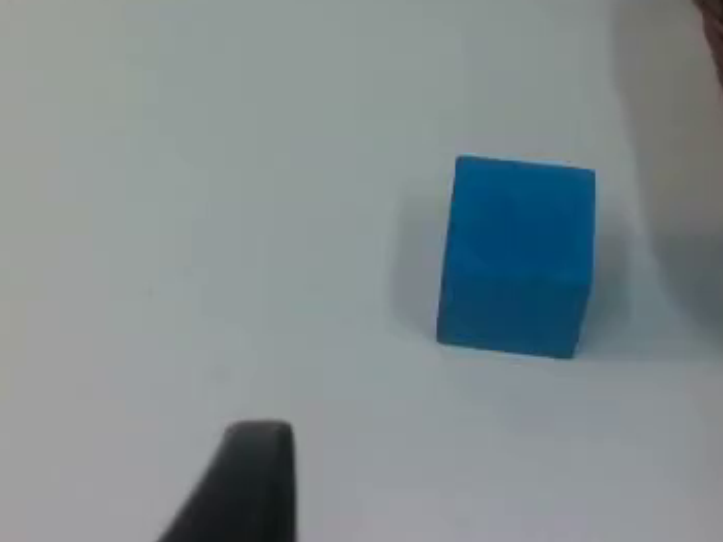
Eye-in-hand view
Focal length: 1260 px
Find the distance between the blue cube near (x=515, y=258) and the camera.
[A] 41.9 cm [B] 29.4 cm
A
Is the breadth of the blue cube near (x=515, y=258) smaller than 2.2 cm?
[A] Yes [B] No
B
